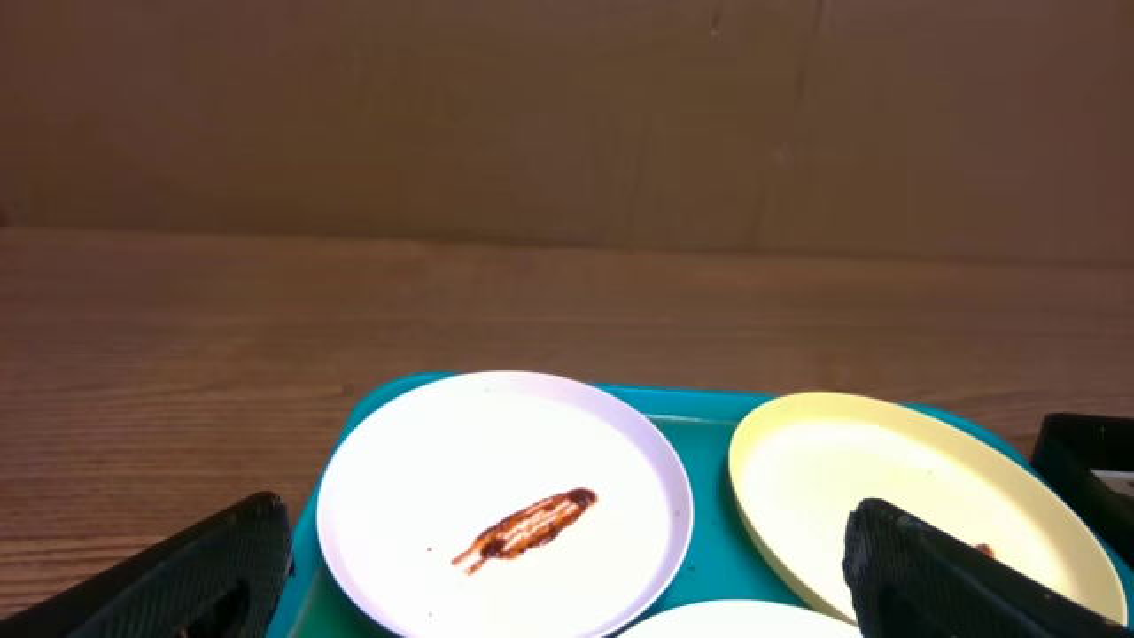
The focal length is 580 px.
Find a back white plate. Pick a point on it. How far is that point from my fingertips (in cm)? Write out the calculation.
Where the fingertips would meet: at (563, 524), depth ~ 9.5 cm
Back white plate: at (502, 507), depth ~ 30.0 cm
Ahead = object depth - fingertip depth = 30.0 - 9.5 = 20.5 cm
Right of the fingertips ~ -3.4 cm
Down from the fingertips ~ 6.4 cm
Straight-line distance = sqrt(ahead**2 + right**2 + down**2) = sqrt(20.5**2 + (-3.4)**2 + 6.4**2) = 21.7 cm
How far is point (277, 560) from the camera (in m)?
0.091
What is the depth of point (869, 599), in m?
0.089
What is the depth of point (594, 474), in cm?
32.4
